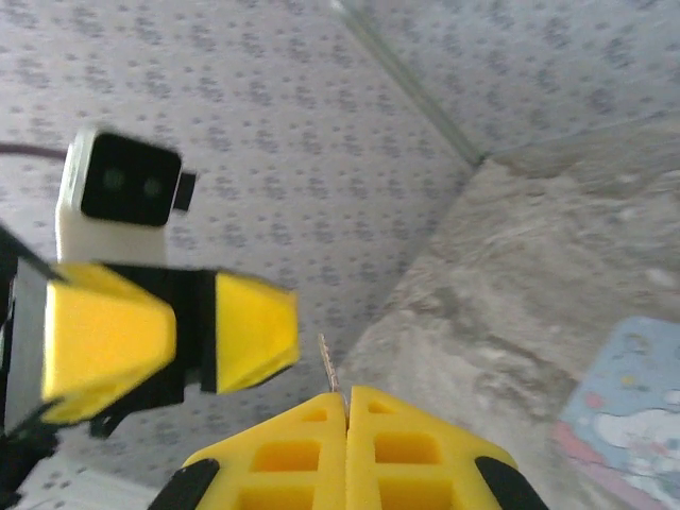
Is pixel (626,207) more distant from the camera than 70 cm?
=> No.
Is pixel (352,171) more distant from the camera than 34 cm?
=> Yes.
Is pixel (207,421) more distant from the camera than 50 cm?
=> Yes.
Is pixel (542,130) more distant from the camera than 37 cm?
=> Yes.
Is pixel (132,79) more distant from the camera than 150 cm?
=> No.
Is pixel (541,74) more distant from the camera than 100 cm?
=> No.
